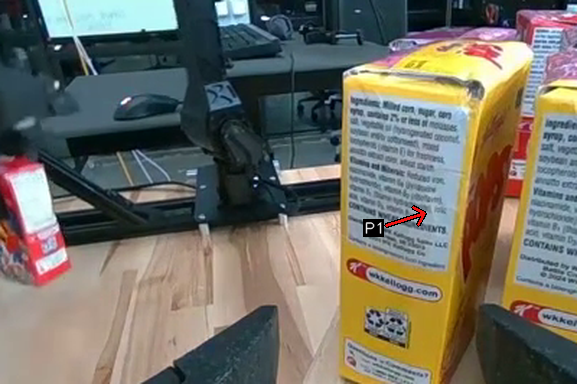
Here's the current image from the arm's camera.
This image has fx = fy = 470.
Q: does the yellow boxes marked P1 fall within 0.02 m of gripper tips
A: No
